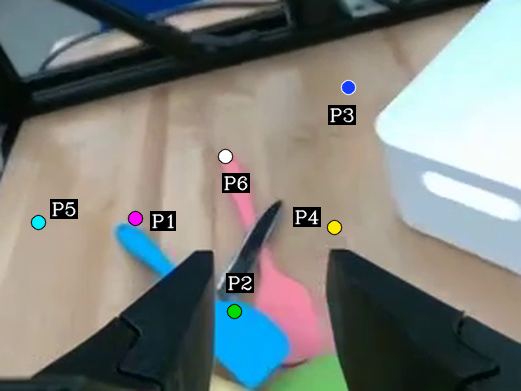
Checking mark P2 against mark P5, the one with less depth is mark P2.
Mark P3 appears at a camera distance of 51.2 cm.
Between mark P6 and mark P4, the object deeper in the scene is mark P6.
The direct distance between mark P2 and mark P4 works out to 10.9 cm.
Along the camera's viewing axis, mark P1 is 44.7 cm out.
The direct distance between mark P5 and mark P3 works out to 31.7 cm.
